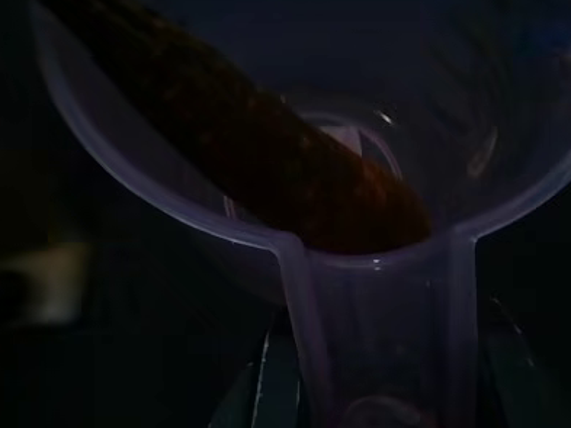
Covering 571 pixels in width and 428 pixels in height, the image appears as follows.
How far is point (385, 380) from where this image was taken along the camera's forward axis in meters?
0.08

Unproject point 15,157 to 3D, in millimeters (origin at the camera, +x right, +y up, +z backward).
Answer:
(-368, 77, -833)

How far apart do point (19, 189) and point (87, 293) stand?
0.18m

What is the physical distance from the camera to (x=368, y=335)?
7.6 centimetres

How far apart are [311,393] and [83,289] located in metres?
0.89

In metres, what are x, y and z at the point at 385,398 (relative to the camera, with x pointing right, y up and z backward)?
(0.014, -0.025, -0.079)

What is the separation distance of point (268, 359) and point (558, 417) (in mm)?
36

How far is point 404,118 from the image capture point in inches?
6.37

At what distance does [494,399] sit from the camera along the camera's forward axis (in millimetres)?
71

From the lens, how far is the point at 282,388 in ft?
0.24

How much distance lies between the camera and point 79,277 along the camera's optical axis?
92.2 cm

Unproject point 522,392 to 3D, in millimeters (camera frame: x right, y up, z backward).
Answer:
(29, -22, -69)

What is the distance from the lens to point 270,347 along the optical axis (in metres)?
0.08

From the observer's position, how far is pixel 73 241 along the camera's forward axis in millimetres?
917

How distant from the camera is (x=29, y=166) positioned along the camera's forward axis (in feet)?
2.75
